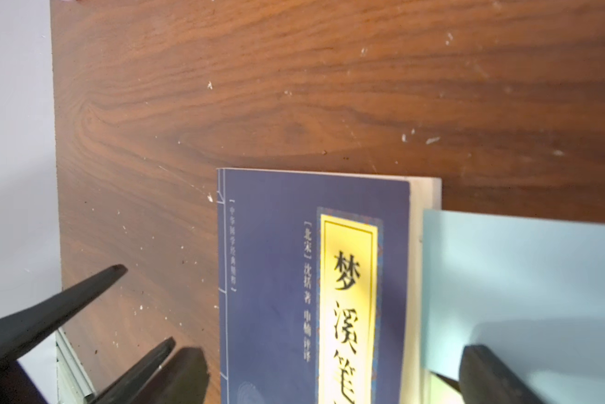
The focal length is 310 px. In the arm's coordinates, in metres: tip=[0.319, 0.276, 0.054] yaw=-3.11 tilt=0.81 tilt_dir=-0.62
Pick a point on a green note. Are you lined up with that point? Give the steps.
Green note: pixel (562, 307)
Going straight down, the gripper lands at: (376, 317)
Error right in the image ≈ 0.057 m
Error up in the image ≈ 0.017 m
Image right, in the arm's axes = (cos(yaw), sin(yaw)) = (cos(-3.11), sin(-3.11)) = (-1.000, -0.032)
Image up, in the arm's axes = (-sin(yaw), cos(yaw)) = (0.032, -1.000)
Move = error right × image right + error up × image up = 0.057 × (-1.000, -0.032) + 0.017 × (0.032, -1.000) = (-0.056, -0.019) m
Target = tip + move = (0.319, 0.276) + (-0.056, -0.019) = (0.263, 0.257) m
Distance to move = √((-0.056)² + (-0.019)²) = 0.059 m
Lined up (within 0.02 m)? 0.059 ≥ 0.02, so no
